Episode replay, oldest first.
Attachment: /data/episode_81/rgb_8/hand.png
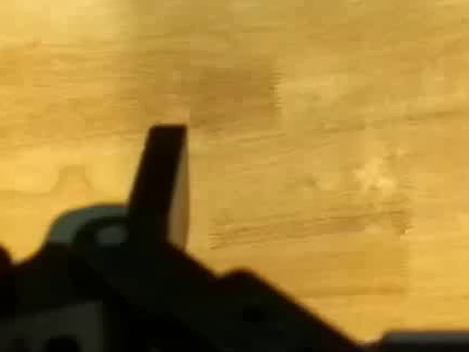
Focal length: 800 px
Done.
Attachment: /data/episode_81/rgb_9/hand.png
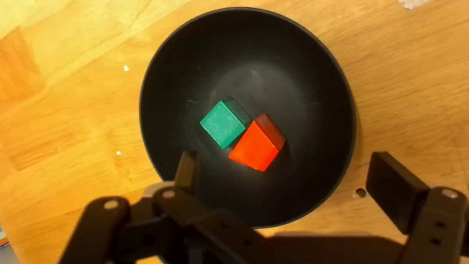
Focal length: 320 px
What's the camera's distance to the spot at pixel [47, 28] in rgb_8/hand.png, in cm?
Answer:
around 48.6 cm
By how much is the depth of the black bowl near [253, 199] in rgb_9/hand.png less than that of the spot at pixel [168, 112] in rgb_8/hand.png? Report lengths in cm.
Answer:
22.5 cm
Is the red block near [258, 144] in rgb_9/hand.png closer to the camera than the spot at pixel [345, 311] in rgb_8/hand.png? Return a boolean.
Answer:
true
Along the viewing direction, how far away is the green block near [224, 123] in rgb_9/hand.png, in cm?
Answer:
around 27.2 cm
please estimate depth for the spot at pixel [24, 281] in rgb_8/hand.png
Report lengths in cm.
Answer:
around 11.3 cm
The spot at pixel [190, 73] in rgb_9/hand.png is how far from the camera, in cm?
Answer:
around 28.2 cm
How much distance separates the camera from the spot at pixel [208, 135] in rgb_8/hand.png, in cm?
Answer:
around 51.0 cm
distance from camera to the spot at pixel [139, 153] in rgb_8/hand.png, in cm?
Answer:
around 51.4 cm
